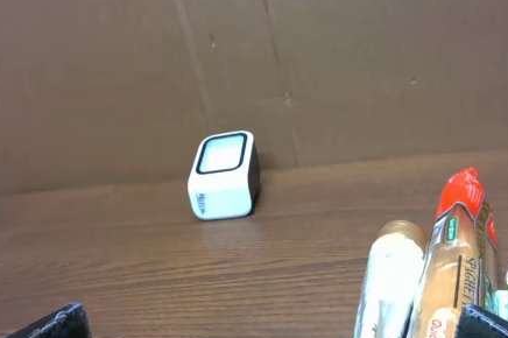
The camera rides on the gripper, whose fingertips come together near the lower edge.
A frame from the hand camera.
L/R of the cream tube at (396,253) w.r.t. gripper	right
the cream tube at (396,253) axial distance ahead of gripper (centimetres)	19.2
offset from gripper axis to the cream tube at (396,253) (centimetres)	10.4 to the right and 11.0 down
